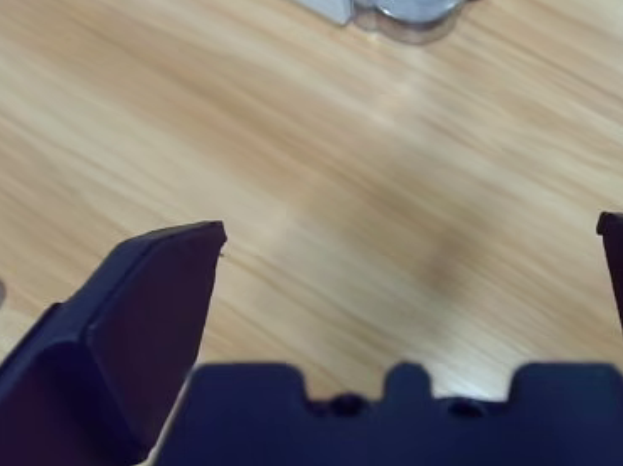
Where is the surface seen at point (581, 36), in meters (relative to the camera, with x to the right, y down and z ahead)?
(0.190, -0.141, 0.331)

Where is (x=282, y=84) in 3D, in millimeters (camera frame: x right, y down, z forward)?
(-19, -103, 361)

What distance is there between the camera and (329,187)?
1.107ft

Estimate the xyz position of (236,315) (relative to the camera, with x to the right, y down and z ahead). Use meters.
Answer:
(-0.046, 0.052, 0.328)

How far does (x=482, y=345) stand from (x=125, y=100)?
0.29m

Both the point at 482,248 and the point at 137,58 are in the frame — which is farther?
the point at 137,58

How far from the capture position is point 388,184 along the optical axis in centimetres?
33.1

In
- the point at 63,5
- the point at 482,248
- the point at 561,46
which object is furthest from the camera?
the point at 63,5

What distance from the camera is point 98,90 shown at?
0.38 metres

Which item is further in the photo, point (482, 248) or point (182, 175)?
point (182, 175)

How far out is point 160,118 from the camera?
1.215ft

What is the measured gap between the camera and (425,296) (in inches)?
12.13

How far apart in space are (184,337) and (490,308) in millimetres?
237

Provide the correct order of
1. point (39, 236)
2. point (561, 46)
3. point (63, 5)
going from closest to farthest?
point (561, 46) → point (39, 236) → point (63, 5)

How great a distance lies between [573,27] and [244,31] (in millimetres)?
234

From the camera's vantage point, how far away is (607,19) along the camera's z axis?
1.083 ft

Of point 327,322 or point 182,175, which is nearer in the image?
point 327,322

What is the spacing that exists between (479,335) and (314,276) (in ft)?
0.36

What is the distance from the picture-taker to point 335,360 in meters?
0.31

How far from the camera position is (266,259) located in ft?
1.09

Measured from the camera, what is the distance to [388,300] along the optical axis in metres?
0.31

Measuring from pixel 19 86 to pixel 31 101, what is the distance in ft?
0.05

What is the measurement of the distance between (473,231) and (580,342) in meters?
0.10
